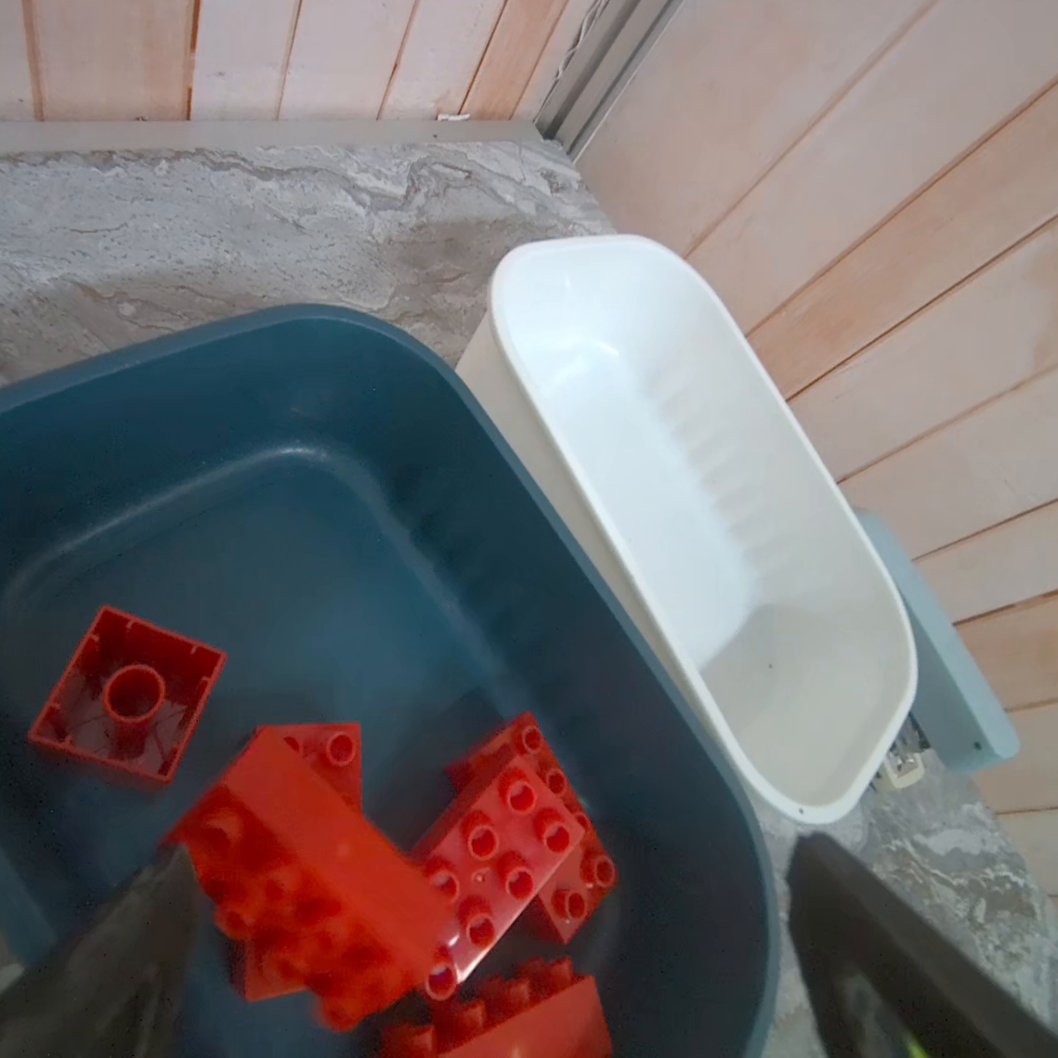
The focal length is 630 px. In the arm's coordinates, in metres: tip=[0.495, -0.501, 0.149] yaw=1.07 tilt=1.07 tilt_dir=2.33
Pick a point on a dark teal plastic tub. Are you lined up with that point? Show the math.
Dark teal plastic tub: at (260, 479)
Where the gripper would land, going straight down: (356, 890)
Offset right in the picture ≈ -0.031 m
Offset up in the picture ≈ 0.125 m
Picture right, in the arm's axes = (cos(yaw), sin(yaw)) = (cos(1.07), sin(1.07)) = (0.480, 0.877)
Picture up, in the arm's axes = (-sin(yaw), cos(yaw)) = (-0.877, 0.480)
Move = offset right * picture right + offset up * picture up = -0.031 * (0.480, 0.877) + 0.125 * (-0.877, 0.480) = (-0.125, 0.033) m
Target = tip + move = (0.495, -0.501) + (-0.125, 0.033) = (0.370, -0.468) m
Length of the move = sqrt((-0.125)^2 + 0.033^2) = 0.129 m
Lined up (within 0.02 m)? 0.129 >= 0.02, so no
